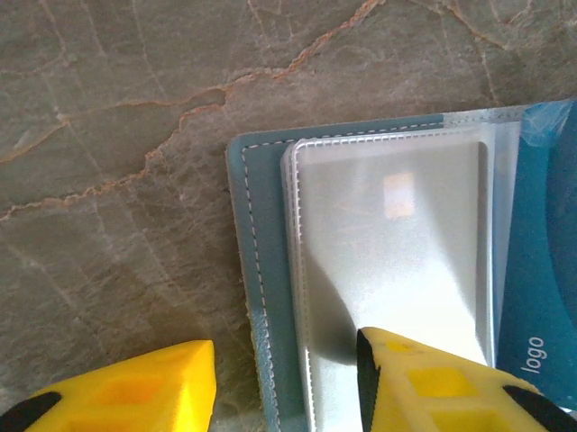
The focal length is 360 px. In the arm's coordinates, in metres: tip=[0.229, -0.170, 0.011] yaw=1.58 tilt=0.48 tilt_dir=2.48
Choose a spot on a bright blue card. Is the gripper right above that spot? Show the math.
Bright blue card: at (541, 270)
Going straight down, the gripper lands at: (288, 347)
Offset right in the image: about 0.069 m
Offset up in the image: about 0.017 m
Image right, in the arm's axes = (cos(yaw), sin(yaw)) = (cos(1.58), sin(1.58)) = (-0.009, 1.000)
Image up, in the arm's axes = (-sin(yaw), cos(yaw)) = (-1.000, -0.009)
Move = offset right * image right + offset up * image up = 0.069 * (-0.009, 1.000) + 0.017 * (-1.000, -0.009) = (-0.018, 0.069) m
New position = tip + move = (0.229, -0.170) + (-0.018, 0.069) = (0.211, -0.101) m
Distance to move = sqrt((-0.018)^2 + 0.069^2) = 0.071 m
Lined up (within 0.02 m)? 0.071 >= 0.02, so no
